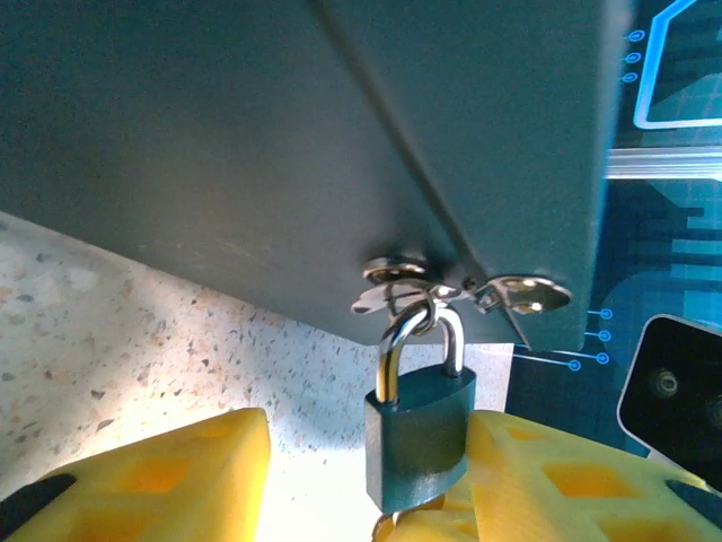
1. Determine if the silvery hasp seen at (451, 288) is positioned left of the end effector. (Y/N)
N
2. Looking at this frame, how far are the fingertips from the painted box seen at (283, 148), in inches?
2.6 in
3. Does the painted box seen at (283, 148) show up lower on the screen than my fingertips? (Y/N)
N
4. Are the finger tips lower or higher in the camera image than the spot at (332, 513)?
higher
